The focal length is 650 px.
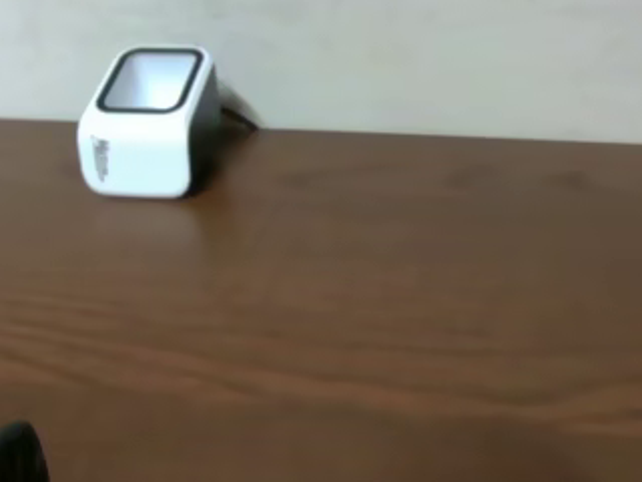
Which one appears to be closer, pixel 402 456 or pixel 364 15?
pixel 402 456

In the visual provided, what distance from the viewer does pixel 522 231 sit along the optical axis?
43.9 cm

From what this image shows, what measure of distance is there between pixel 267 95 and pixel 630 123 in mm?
321

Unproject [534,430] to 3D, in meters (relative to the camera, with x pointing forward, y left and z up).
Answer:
(0.295, -0.099, -0.088)

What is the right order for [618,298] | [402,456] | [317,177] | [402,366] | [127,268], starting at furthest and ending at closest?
[317,177], [127,268], [618,298], [402,366], [402,456]

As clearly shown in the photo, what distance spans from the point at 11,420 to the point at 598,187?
419mm

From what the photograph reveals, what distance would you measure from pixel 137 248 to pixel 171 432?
0.558 ft

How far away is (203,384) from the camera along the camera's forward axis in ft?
1.096

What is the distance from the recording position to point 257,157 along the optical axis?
22.04 inches

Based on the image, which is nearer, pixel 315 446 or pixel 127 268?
pixel 315 446

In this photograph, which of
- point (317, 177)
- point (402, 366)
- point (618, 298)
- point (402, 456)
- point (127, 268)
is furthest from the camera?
point (317, 177)

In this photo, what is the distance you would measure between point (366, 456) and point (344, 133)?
0.362 metres

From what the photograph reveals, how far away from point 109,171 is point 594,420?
371mm

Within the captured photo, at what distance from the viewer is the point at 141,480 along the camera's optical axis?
0.286 metres

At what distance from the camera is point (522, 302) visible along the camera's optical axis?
375 mm

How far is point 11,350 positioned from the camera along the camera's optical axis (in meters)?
0.365

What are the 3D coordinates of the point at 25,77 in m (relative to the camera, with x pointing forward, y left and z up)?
(0.629, 0.276, 0.153)

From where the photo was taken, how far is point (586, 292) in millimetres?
379

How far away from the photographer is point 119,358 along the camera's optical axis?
35.5cm

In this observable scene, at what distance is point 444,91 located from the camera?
1.841ft

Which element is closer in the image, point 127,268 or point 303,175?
point 127,268

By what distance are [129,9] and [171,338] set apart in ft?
1.117

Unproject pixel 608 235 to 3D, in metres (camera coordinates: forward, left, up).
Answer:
(0.429, -0.196, 0.003)
